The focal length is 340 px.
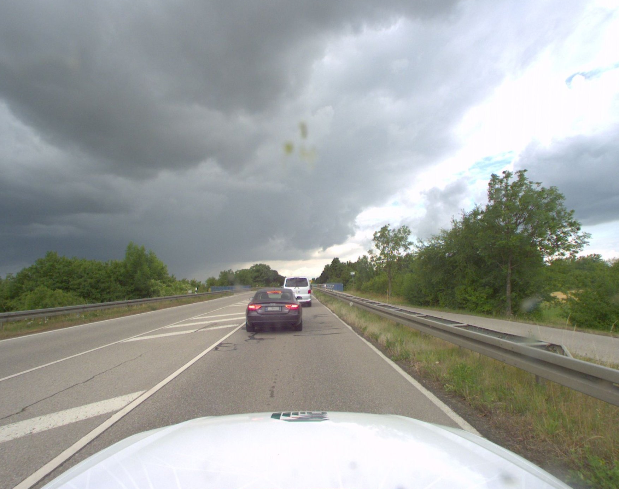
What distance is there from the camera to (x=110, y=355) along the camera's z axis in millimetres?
7224

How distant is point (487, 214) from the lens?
13997 millimetres

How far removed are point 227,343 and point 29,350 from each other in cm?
487

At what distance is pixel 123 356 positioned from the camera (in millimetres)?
7063

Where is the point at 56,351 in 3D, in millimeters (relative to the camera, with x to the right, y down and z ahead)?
(-6106, 2550, 7759)

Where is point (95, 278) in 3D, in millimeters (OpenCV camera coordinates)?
(-15659, 2456, 24204)

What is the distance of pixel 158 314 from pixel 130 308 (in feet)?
6.53

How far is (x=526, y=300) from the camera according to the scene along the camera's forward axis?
49.0ft

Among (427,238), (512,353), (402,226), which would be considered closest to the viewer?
(512,353)

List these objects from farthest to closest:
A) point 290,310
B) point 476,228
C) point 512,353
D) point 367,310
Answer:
point 476,228
point 367,310
point 290,310
point 512,353

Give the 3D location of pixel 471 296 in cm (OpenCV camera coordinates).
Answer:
(773, 252, 1665)

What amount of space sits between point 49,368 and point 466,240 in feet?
51.2

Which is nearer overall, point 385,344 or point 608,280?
point 385,344

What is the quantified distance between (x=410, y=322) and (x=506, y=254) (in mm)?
10476

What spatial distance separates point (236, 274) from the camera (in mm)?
76801

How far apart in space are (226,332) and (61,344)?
14.7 ft

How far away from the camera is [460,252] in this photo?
662 inches

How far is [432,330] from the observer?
661cm

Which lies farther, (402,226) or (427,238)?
(402,226)

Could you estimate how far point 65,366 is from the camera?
20.4 feet

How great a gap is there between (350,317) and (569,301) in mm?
7133

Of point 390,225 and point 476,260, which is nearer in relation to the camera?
point 476,260

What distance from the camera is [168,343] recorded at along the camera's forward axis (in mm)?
8571
